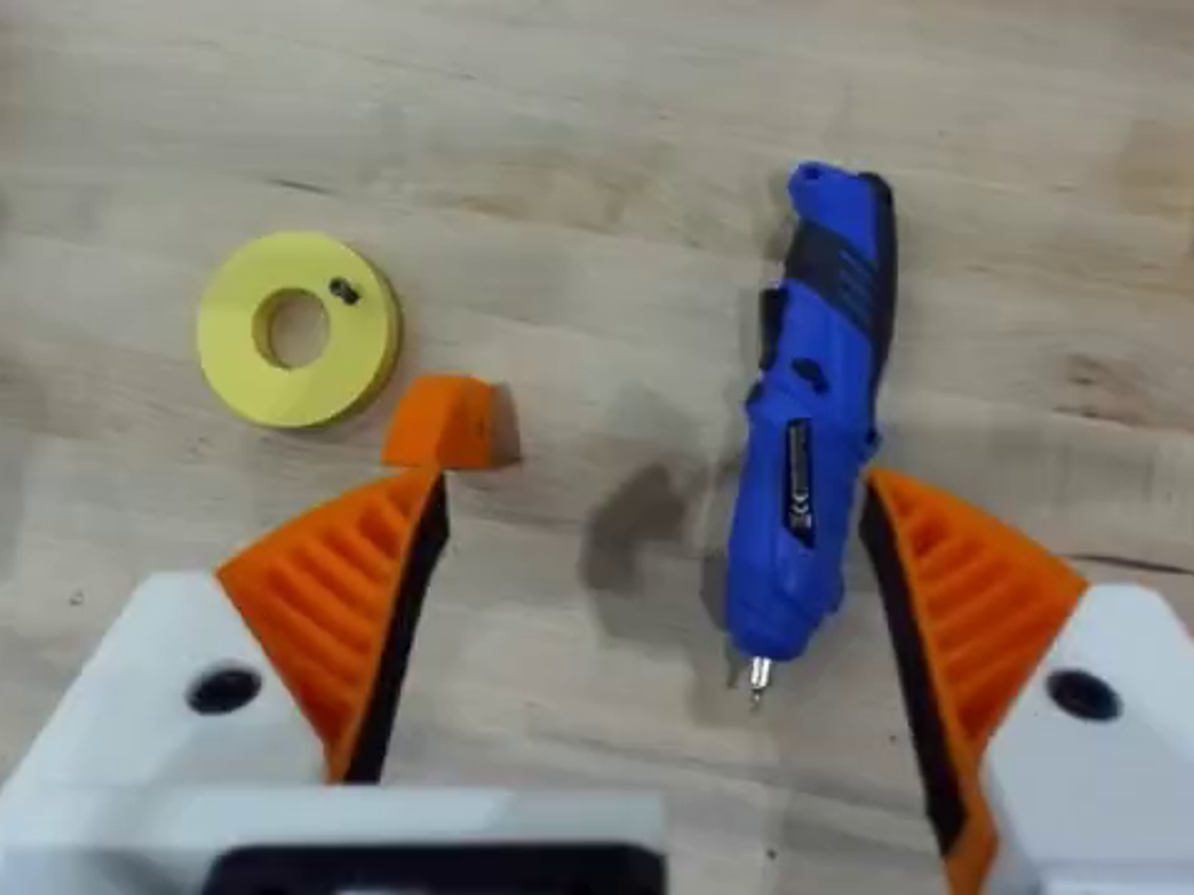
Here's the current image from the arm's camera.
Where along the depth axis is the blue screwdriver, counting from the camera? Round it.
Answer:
roughly 36 cm
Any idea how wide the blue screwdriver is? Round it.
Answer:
roughly 5 cm
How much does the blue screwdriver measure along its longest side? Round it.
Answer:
roughly 20 cm
